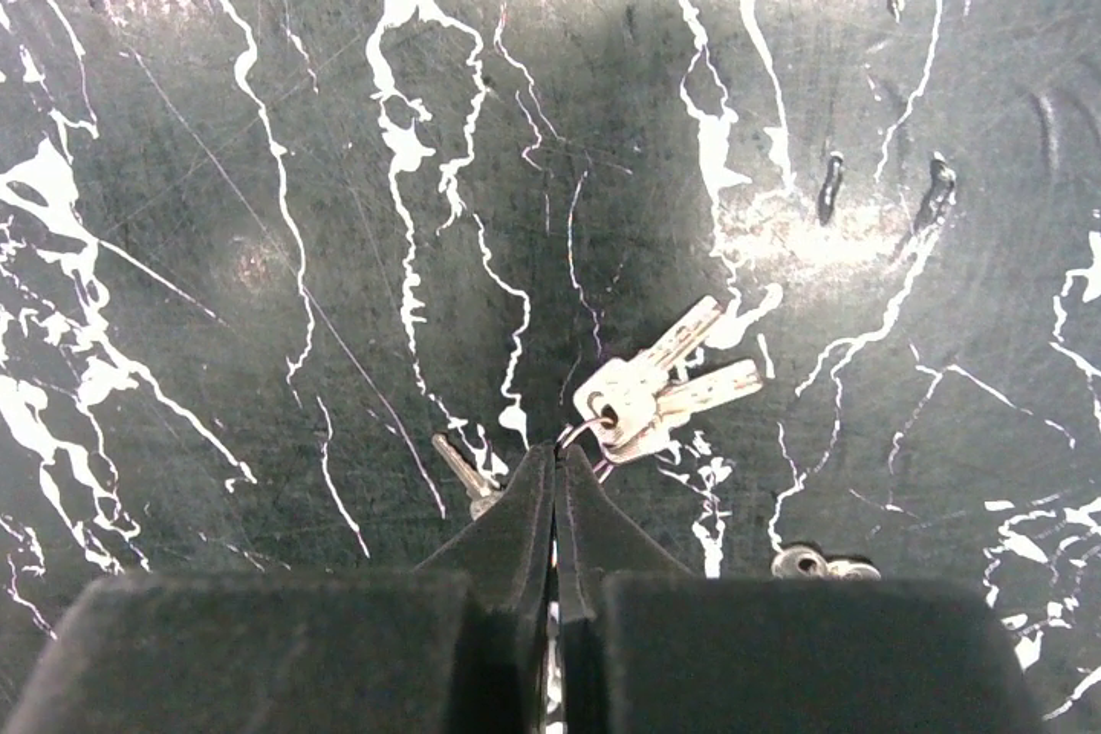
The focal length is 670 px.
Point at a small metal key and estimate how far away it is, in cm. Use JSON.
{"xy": [613, 396], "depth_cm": 16.2}
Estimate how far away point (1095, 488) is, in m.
0.162
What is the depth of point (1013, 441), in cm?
15.8
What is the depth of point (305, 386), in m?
0.172
